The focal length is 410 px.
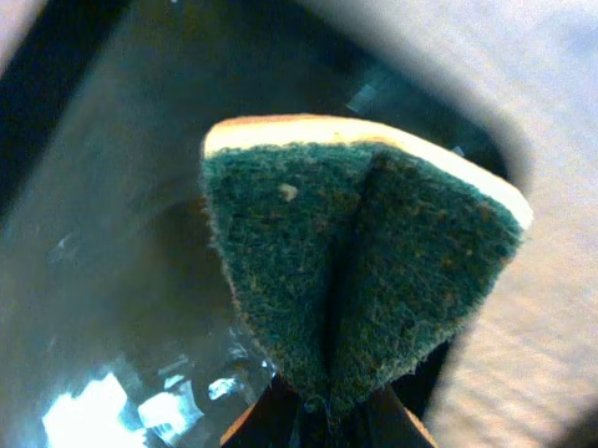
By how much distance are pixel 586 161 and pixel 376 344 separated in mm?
281

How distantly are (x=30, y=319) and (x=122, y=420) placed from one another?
5.7 cm

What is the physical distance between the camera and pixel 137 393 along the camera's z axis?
0.18m

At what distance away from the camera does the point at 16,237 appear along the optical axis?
0.17 metres

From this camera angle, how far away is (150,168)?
185 millimetres

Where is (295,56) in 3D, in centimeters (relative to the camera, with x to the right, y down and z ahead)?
(-0.1, -8.5, 20.6)

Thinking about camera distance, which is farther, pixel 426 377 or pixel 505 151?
pixel 505 151

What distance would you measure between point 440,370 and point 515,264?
83 millimetres

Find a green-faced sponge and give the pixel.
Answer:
(355, 266)

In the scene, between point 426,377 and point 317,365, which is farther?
point 426,377

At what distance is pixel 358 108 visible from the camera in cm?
21.6

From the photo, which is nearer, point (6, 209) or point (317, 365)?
point (317, 365)

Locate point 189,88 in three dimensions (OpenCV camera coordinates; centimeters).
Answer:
(-5.0, -6.2, 19.1)

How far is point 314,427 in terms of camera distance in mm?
70

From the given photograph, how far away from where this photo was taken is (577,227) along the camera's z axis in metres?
0.26

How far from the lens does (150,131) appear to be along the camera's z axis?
185 mm

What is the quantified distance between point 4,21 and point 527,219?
0.29 metres

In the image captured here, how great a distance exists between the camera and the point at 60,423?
171 millimetres
